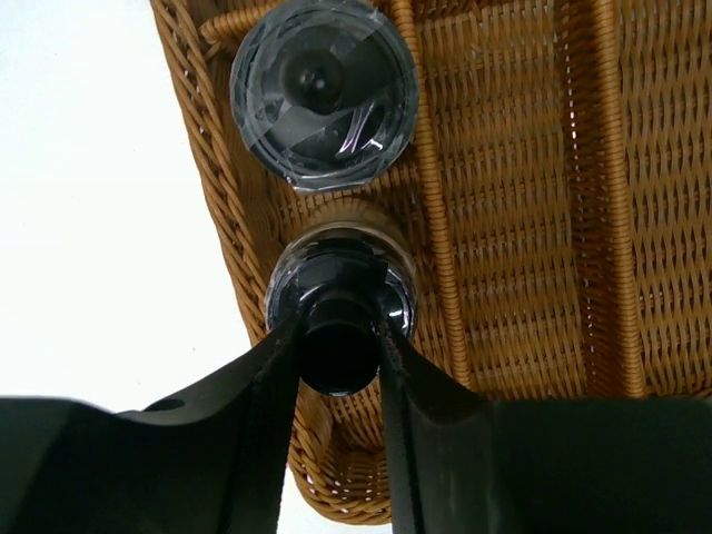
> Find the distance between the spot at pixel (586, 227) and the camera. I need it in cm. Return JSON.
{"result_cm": 24.1}
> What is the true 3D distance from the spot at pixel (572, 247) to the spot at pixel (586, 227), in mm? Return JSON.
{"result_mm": 20}
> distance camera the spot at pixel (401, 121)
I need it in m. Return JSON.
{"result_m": 0.142}
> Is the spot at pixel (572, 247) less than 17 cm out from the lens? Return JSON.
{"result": false}
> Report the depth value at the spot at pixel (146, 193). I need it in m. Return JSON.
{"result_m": 0.269}
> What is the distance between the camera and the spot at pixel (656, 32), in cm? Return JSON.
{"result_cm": 22.9}
